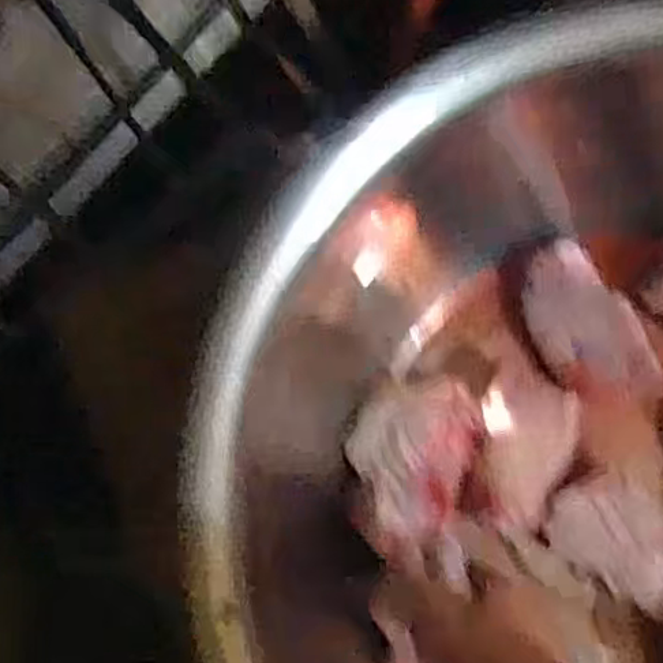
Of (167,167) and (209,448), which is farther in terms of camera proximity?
(167,167)

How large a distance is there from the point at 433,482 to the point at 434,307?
0.463 feet

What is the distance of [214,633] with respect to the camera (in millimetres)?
473

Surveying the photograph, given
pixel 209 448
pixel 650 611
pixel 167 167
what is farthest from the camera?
pixel 167 167

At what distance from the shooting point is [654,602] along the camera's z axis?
1.975 feet

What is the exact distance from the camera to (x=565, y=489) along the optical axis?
63.5 centimetres

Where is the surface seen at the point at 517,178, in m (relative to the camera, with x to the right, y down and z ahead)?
(0.140, -0.114, 0.665)

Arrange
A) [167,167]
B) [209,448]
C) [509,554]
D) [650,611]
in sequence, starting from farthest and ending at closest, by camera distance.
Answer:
[167,167]
[509,554]
[650,611]
[209,448]

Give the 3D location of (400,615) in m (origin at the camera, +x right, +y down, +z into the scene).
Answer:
(0.049, 0.201, 0.609)

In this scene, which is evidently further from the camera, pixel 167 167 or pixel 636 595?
pixel 167 167

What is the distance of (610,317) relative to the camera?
638 mm

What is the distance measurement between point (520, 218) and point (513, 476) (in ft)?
0.63

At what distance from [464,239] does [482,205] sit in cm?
2.9

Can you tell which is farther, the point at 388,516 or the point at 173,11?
the point at 388,516

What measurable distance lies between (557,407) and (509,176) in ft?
0.58

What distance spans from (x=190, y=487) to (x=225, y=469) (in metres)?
0.02

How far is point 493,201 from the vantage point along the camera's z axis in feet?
2.21

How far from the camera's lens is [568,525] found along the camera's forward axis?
629 mm

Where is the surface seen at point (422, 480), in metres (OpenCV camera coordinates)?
(0.064, 0.106, 0.615)

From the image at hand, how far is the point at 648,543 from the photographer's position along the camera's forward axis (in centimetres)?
61.2

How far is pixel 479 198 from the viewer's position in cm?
67.6

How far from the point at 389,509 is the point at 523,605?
14.7 centimetres

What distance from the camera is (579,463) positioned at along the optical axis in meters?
0.64
